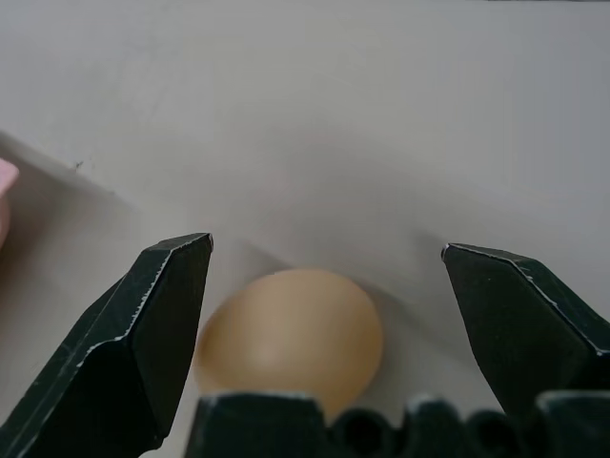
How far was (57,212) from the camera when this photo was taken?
0.427ft

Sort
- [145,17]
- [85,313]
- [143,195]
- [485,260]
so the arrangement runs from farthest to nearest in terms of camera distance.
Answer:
[145,17] > [143,195] > [485,260] > [85,313]

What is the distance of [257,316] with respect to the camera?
3.51 inches

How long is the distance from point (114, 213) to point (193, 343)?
0.070 meters

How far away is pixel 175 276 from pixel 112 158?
8.7 centimetres

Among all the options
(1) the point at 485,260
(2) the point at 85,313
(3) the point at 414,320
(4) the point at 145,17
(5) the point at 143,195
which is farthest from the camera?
(4) the point at 145,17

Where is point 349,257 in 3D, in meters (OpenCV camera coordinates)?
(0.016, 0.009, 0.122)

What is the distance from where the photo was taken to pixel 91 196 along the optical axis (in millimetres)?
133

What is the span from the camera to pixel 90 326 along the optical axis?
5.8cm

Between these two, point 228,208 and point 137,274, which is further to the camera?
point 228,208

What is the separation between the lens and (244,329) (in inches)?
3.44

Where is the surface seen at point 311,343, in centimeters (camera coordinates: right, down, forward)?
(0.2, 2.7, 8.8)

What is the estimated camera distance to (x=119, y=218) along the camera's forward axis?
131mm

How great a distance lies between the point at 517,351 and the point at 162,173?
0.120 metres

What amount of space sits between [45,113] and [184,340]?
0.120m

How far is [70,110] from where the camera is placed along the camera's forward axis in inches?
5.67

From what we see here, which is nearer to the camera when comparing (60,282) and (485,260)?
(485,260)

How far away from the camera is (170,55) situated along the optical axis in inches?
6.07

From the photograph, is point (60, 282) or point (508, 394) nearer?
point (508, 394)

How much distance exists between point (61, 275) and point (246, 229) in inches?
2.45

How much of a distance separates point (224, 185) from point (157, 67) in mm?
62

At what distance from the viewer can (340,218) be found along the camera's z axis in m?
0.127

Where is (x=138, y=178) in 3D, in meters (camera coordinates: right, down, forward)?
(-0.059, -0.018, 0.136)
